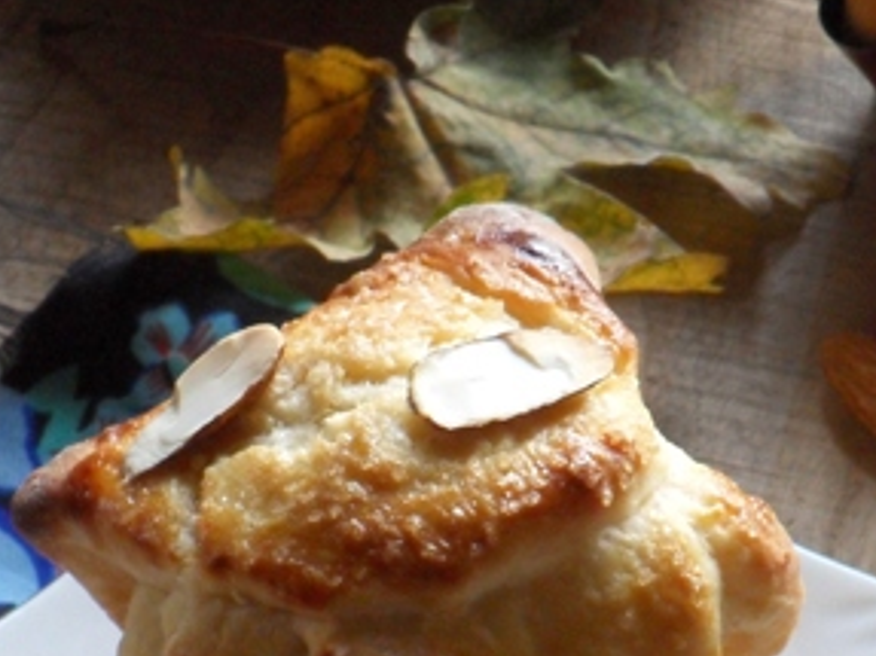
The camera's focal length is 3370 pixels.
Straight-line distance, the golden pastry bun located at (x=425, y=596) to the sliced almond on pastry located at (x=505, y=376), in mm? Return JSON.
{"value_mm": 27}

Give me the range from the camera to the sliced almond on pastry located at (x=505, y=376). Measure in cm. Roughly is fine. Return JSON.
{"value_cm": 36}

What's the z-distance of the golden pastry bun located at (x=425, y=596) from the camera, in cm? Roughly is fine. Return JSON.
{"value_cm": 35}

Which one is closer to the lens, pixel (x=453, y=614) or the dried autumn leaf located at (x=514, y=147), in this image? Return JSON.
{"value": "pixel (x=453, y=614)"}

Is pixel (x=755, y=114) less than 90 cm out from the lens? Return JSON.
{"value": true}

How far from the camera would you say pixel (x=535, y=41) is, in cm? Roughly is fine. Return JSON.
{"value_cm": 47}

